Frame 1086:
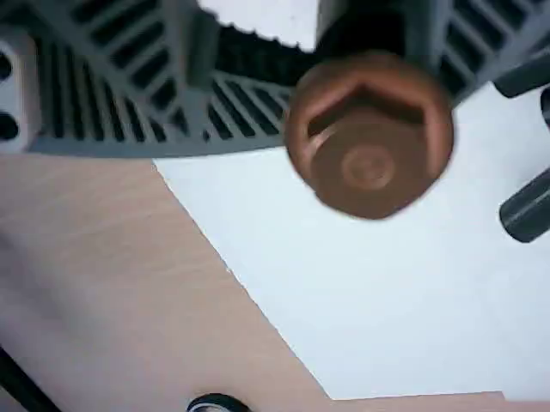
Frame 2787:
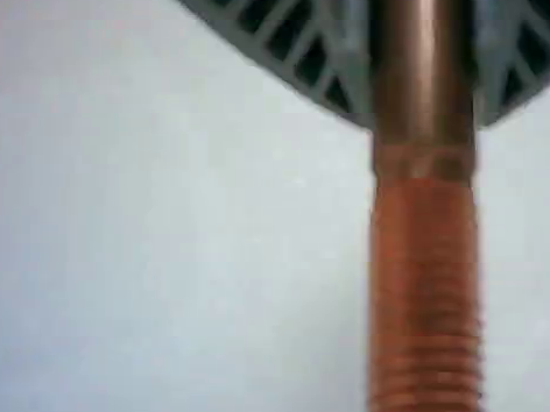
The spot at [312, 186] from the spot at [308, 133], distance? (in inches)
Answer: about 0.7 inches
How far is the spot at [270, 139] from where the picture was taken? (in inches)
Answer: about 6.0 inches
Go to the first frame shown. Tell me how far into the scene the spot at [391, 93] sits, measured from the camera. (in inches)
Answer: about 2.7 inches
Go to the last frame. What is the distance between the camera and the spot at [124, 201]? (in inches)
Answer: about 6.5 inches
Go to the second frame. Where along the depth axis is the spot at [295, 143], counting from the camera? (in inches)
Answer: about 6.0 inches
